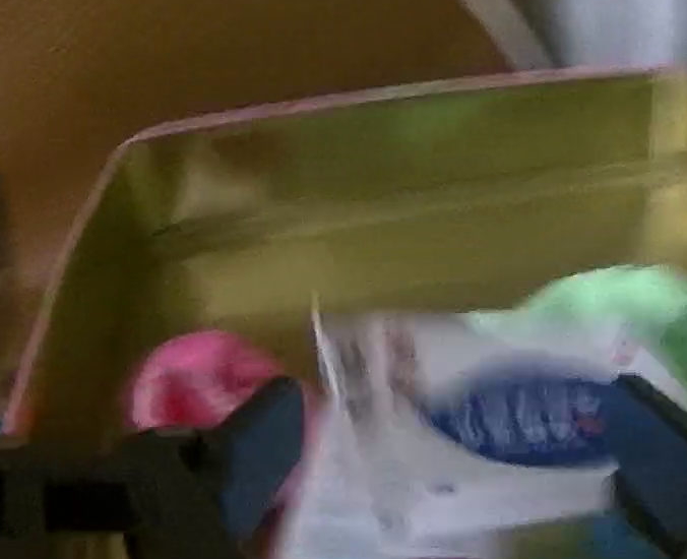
Q1. Out of the surface at column 51, row 342 and the surface at column 484, row 282, which one is the farther away?
A1. The surface at column 484, row 282

Q2. How far is the surface at column 304, row 351 to the surface at column 663, row 51? Round it.
A2. Around 34 centimetres

Q3. Can you measure the surface at column 51, row 342 to the surface at column 450, row 105? Round it.
A3. Around 23 centimetres

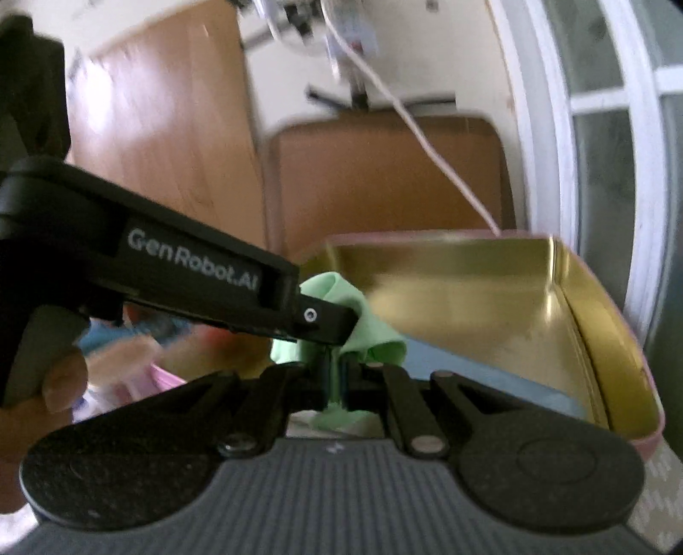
Q4. Out of the surface at column 170, row 511 and the surface at column 504, row 173, which one is the farther away?
A4. The surface at column 504, row 173

Q5. How far is the surface at column 193, row 340 to the surface at column 386, row 303? Round it.
A5. Around 23 centimetres

Q6. Can you measure the surface at column 342, row 48 to the surface at column 203, row 291? Round it.
A6. Around 38 centimetres

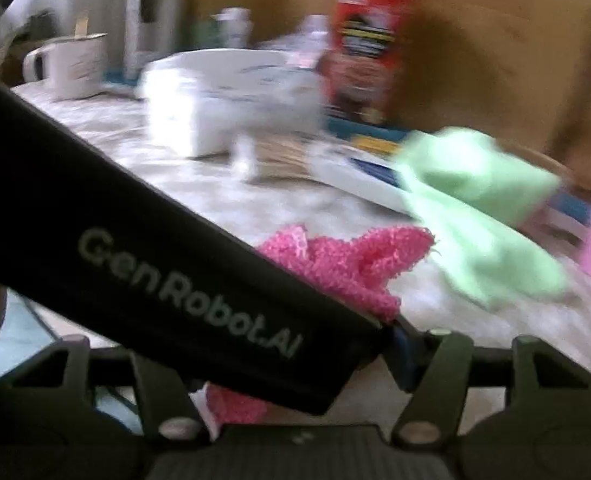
Q7. Out of the surface at column 552, row 48 and the surface at column 5, row 352, which one is the farther away?
A7. The surface at column 552, row 48

Q8. How far is the surface at column 552, row 48 to the surface at column 300, row 73? Round it.
A8. Around 36 centimetres

Q9. Can you measure the surface at column 316, row 256 to the surface at column 5, row 352? Round it.
A9. Around 13 centimetres

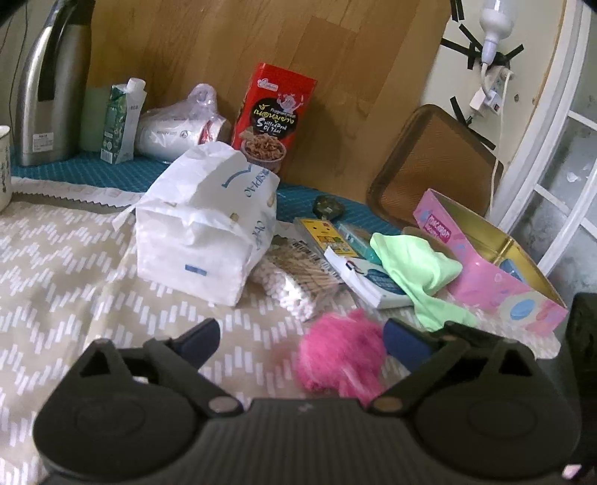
Q10. Out of the surface at column 513, row 102 and the surface at column 84, row 212, which one is the farther away?
A10. The surface at column 513, row 102

Q11. How far is the surface at column 368, row 124 to the surface at column 468, row 149? Round it.
A11. Around 27 centimetres

Q12. Can you measure the surface at column 513, row 102 to the surface at column 450, row 47? Round it.
A12. Around 27 centimetres

